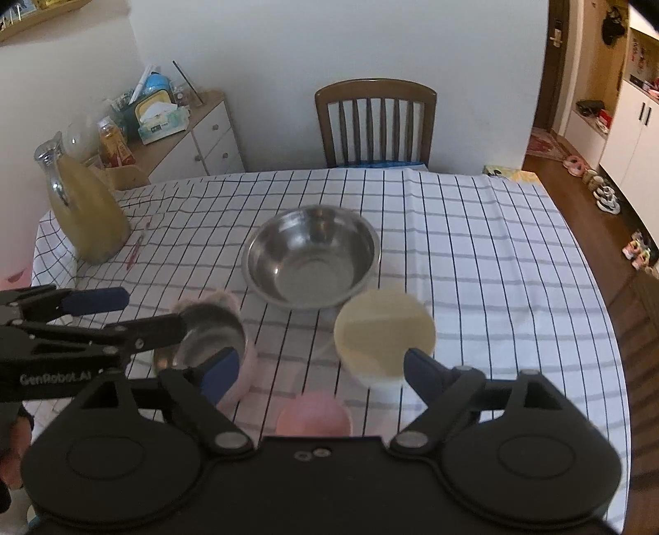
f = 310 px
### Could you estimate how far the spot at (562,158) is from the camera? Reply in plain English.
The distance from the camera to the spot at (562,158) is 188.3 centimetres.

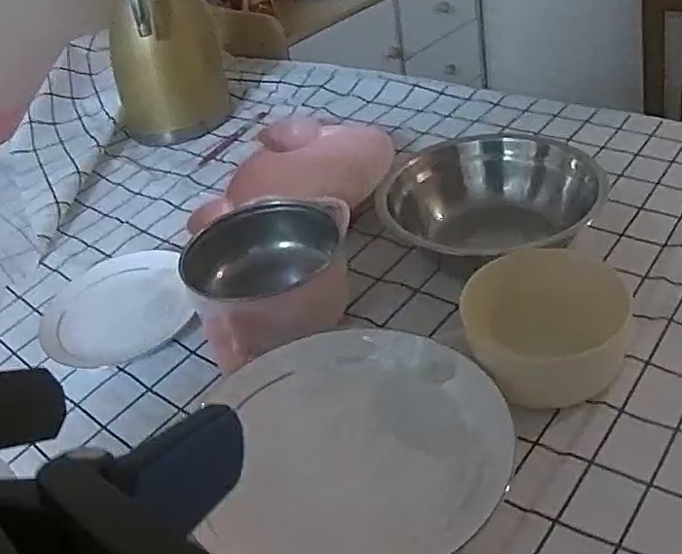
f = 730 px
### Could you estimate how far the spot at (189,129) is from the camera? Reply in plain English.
The distance from the camera to the spot at (189,129) is 88.6 centimetres.

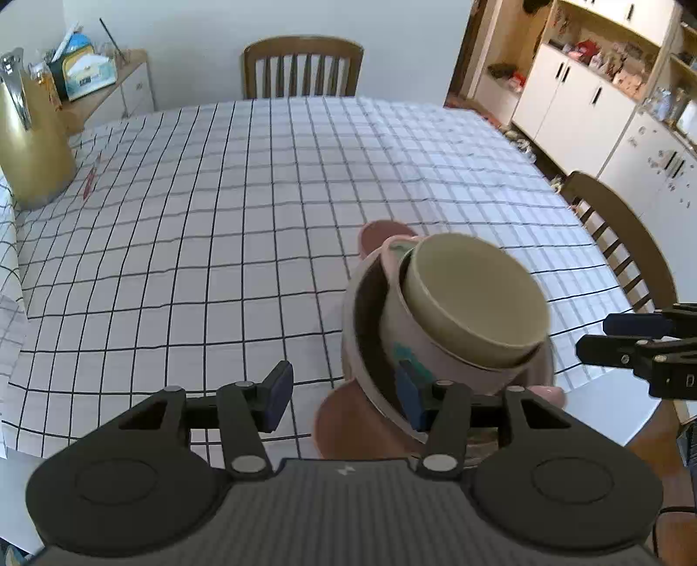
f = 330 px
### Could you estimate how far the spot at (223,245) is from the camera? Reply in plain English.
The distance from the camera to the spot at (223,245) is 36.5 centimetres.

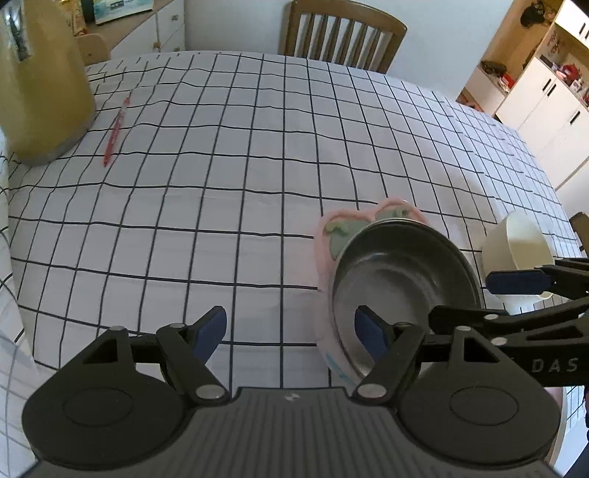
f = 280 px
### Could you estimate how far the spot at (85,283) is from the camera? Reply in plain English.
The distance from the camera to the spot at (85,283) is 19.2 centimetres.

